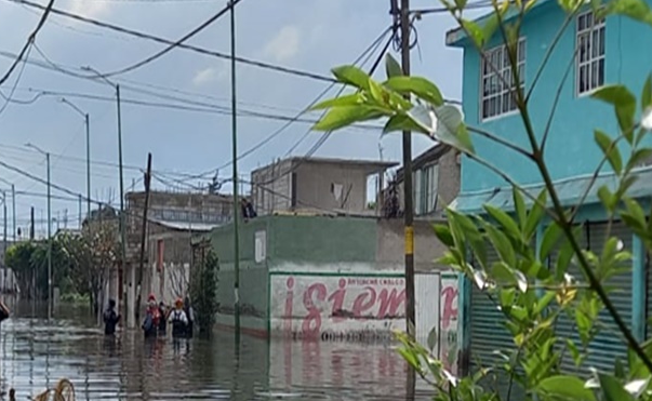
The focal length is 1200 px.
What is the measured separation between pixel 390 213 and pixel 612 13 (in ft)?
151

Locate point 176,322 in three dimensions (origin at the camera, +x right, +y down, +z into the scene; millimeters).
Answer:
(-4858, 3977, 38941)

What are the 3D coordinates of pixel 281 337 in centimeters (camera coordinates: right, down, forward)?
(-143, 442, 3851)

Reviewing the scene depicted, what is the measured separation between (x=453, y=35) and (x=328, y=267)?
17.0 meters

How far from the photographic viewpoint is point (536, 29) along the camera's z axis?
21183mm

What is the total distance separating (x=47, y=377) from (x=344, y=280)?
17490mm

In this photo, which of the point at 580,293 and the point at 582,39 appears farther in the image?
the point at 582,39

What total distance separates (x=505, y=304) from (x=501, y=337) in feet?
73.3

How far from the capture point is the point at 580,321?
2.61 metres

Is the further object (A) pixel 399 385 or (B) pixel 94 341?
(B) pixel 94 341

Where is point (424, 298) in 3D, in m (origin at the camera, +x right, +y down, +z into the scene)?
(3.20, 3.20, 39.07)

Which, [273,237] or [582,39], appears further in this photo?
[273,237]

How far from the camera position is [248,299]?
138 feet

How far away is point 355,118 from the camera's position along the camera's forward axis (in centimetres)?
198

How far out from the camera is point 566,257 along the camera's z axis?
2.24m

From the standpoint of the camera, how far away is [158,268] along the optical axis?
56.9 metres

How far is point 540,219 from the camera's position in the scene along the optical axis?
237cm

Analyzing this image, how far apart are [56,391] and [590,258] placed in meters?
7.83

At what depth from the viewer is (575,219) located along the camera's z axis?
221cm

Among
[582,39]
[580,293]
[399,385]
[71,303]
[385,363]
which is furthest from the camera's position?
[71,303]

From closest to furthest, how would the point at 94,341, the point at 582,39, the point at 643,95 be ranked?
1. the point at 643,95
2. the point at 582,39
3. the point at 94,341

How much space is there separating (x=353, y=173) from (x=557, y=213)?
54209 mm

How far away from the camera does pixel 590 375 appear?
2.31m
